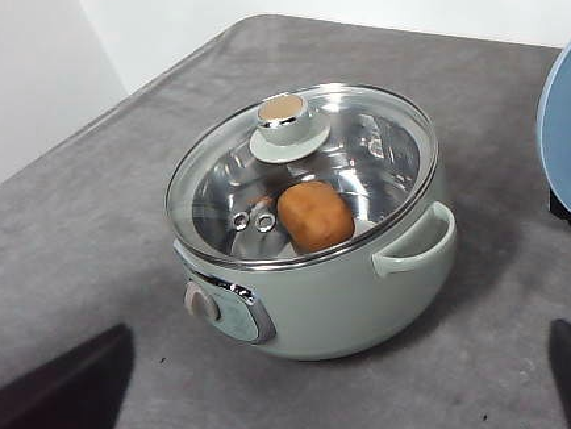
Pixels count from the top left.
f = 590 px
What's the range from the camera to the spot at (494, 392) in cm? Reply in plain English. As far as I can tell, the spot at (494, 392) is 45.2 centimeters from the camera.
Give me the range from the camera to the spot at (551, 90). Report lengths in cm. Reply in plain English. The image puts the spot at (551, 90) at a depth of 46.1 centimeters.
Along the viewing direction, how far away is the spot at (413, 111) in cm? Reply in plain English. The image puts the spot at (413, 111) at a depth of 51.6 centimeters.
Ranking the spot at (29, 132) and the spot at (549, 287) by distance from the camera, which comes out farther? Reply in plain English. Of the spot at (29, 132) and the spot at (549, 287), the more distant from the viewpoint is the spot at (29, 132).
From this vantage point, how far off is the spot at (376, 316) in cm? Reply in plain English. The image puts the spot at (376, 316) at a depth of 46.6 centimeters.
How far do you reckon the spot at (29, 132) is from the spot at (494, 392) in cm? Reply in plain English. Taking depth into account, the spot at (29, 132) and the spot at (494, 392) are 143.6 centimeters apart.
